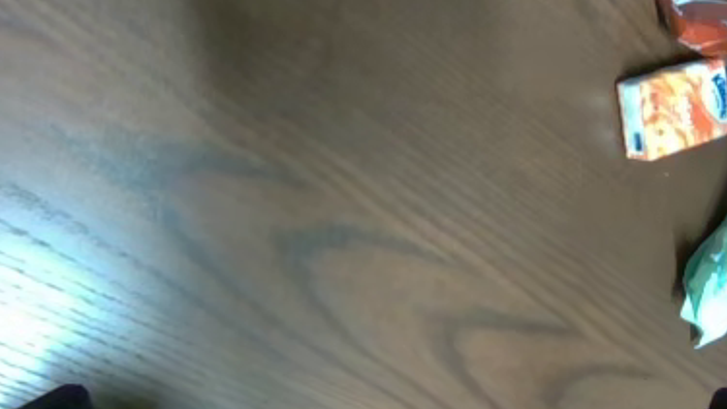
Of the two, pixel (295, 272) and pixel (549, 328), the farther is pixel (549, 328).
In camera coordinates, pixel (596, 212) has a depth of 420 mm.
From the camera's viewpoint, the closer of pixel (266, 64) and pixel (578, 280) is pixel (266, 64).
